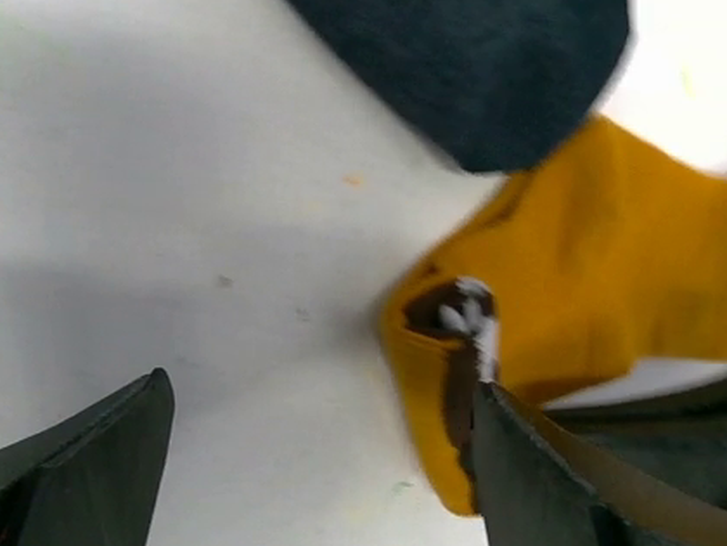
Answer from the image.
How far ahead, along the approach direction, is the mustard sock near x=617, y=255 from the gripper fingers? Approx. 91 mm.
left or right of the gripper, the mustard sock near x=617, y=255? Right, no doubt.
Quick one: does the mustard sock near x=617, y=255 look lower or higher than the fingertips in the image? In the image, the mustard sock near x=617, y=255 appears higher than the fingertips.
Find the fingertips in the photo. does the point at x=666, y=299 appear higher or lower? The point at x=666, y=299 is higher in the photo.
